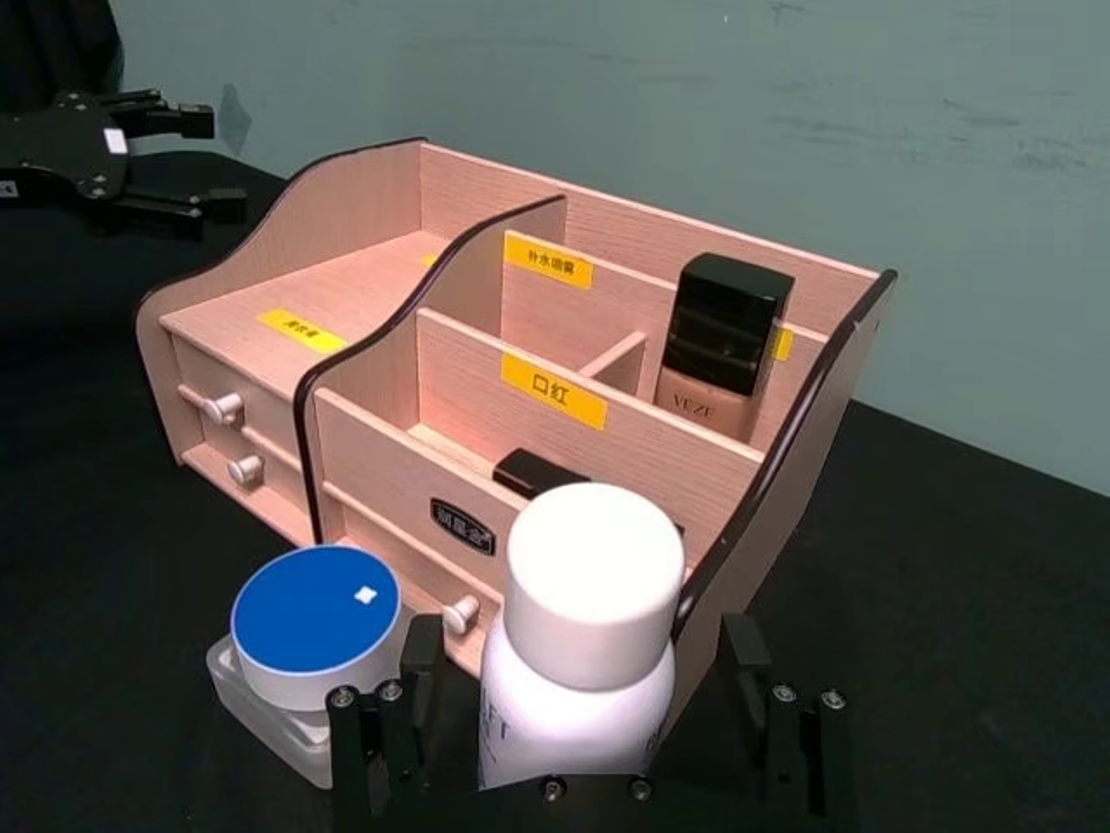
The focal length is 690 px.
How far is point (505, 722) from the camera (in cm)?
14.3
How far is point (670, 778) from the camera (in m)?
0.245
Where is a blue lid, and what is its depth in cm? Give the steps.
Pixel: (318, 608)
Edge pixels: (233, 609), (399, 609)
Size in the image = 399 - 233 = 166 px
Physical size ≈ 5.3 cm
Depth = focal length · physical size / size in the image = 690 · 5.3 / 166 = 22.0 cm
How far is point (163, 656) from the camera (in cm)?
26.4
